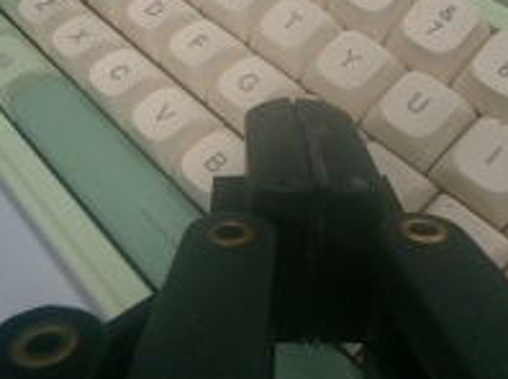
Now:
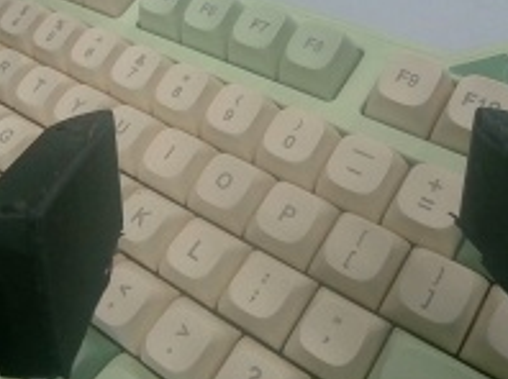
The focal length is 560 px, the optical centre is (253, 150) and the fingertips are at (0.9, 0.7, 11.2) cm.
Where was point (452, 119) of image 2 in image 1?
out of view
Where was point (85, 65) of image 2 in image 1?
[362, 6]
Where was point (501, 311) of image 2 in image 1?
out of view
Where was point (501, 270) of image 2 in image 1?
out of view
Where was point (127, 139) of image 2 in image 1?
[427, 121]
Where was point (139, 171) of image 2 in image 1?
[439, 169]
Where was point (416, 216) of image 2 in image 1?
out of view
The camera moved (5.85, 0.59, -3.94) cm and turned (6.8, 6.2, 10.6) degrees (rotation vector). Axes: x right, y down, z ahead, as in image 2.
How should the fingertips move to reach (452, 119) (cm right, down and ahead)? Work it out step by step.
In image 1: out of view, so can't triangulate
Depth ≈ 13.5 cm
Right of the camera = (x − centre x) × depth / focal length = (452 − 253) × 13.5 / 560 = 4.8 cm
Down from the camera = (y − centre y) × depth / focal length = (119 − 150) × 13.5 / 560 = -0.7 cm
Offset = (right, down, depth) − fingertips = (4.8, -0.7, 13.5) − (0.9, 0.7, 11.2) = (3.9, -1.4, 2.3) cm
Is that point where the fingertips would close? no
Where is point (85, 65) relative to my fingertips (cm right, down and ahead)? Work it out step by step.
In image 1: (362, 6)
Lens distortion: small
Without the rotation = (362, 6) rotated by (-6.8, -6.2, -10.6) degrees = (277, 65)
Parallax in x = 277 − 85 = 192 px
Pixels from centre = 277 − 253 = 24 px
Depth = (focal length × move right − pixels from centre × move ahead) / parallax = (560 × 5.85 − 24 × (-3.94)) / 192 = (3276 − (-94.56)) / 192 = 3370.56 / 192 = 17.6 cm
Right of the camera = (x − centre x) × depth / focal length = (85 − 253) × 17.6 / 560 = -5.3 cm
Down from the camera = (y − centre y) × depth / focal length = (65 − 150) × 17.6 / 560 = -2.7 cm
Offset = (right, down, depth) − fingertips = (-5.3, -2.7, 17.6) − (0.9, 0.7, 11.2) = (-6.2, -3.4, 6.4) cm
Is that point where the fingertips would close? no
